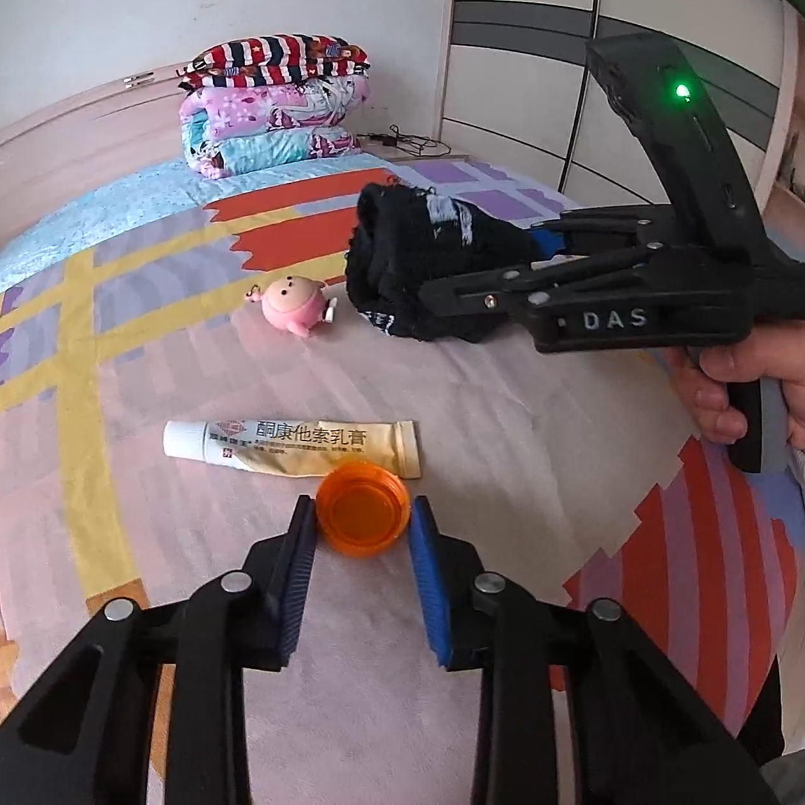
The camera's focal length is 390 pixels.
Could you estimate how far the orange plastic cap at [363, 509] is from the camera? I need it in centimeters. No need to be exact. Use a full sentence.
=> In camera coordinates, the orange plastic cap at [363, 509] has a depth of 13 centimeters.
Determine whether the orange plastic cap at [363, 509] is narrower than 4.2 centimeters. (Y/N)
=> Y
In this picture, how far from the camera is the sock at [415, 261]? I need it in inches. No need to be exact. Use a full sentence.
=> The distance from the camera to the sock at [415, 261] is 6 inches.
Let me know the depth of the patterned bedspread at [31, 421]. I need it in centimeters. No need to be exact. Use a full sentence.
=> The range from the camera to the patterned bedspread at [31, 421] is 14 centimeters.
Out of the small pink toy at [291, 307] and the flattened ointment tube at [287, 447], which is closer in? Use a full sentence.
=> Of the small pink toy at [291, 307] and the flattened ointment tube at [287, 447], nearest the camera position is the flattened ointment tube.
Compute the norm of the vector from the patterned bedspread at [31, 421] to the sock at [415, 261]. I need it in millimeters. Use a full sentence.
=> The estimated distance from the sock at [415, 261] to the patterned bedspread at [31, 421] is 198 millimeters.
